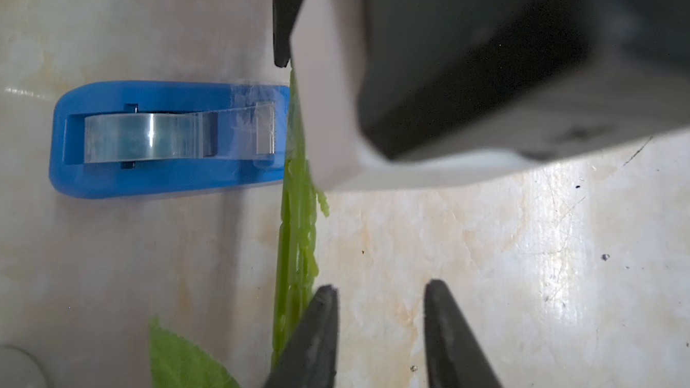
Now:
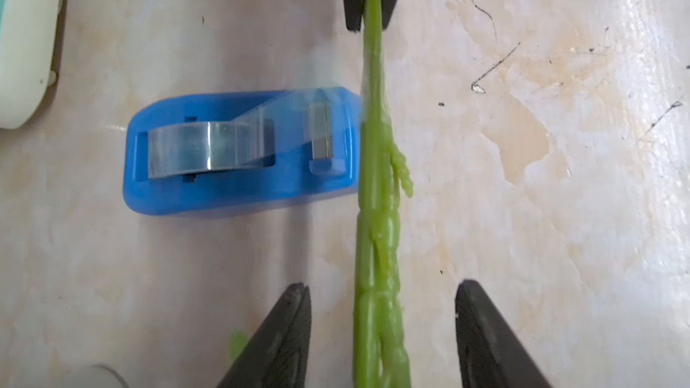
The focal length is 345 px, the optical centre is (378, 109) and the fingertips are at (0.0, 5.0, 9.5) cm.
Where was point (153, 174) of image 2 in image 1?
[89, 160]
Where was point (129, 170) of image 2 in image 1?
[57, 152]
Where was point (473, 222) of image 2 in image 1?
[393, 211]
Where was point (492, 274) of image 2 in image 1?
[404, 253]
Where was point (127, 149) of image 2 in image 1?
[54, 131]
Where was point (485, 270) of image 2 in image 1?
[398, 251]
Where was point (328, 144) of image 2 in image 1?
[271, 141]
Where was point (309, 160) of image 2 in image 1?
[252, 154]
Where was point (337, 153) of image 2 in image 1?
[278, 149]
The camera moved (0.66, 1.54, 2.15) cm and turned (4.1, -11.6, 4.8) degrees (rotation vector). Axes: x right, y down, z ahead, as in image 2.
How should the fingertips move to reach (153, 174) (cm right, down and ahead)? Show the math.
Same point in image 1: (89, 160)
Lens distortion: small
Without the rotation = (89, 160) rotated by (-4.1, 11.6, -4.8) degrees = (194, 196)
Disparity in x = 194 − 153 = 41 px
Pixels from centre = 194 − 378 = -184 px
Depth = (focal length × move right − pixels from centre × move ahead) / disparity = (345 × 0.66 − (-184) × 2.15) / 41 = (227.7 − (-395.6)) / 41 = 623.3 / 41 = 15.2 cm
Right of the camera ≈ -9.9 cm
Down from the camera ≈ 2.7 cm
Offset = (right, down, depth) − fingertips = (-9.9, 2.7, 15.2) − (0.0, 5.0, 9.5) = (-9.9, -2.3, 5.7) cm
If I closed now, would that point be between the fingertips? no
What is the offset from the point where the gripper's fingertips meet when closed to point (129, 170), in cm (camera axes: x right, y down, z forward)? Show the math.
Same point in image 1: (57, 152)
Lens distortion: small
Without the rotation = (57, 152) rotated by (-4.1, 11.6, -4.8) degrees = (170, 190)
Disparity in x = 170 − 129 = 41 px
Pixels from centre = 170 − 378 = -208 px
Depth = (focal length × move right − pixels from centre × move ahead) / disparity = (345 × 0.66 − (-208) × 2.15) / 41 = (227.7 − (-447.2)) / 41 = 674.9 / 41 = 16.5 cm
Right of the camera ≈ -11.9 cm
Down from the camera ≈ 2.7 cm
Offset = (right, down, depth) − fingertips = (-11.9, 2.7, 16.5) − (0.0, 5.0, 9.5) = (-11.9, -2.3, 7.0) cm
If I closed now, would that point be between the fingertips? no
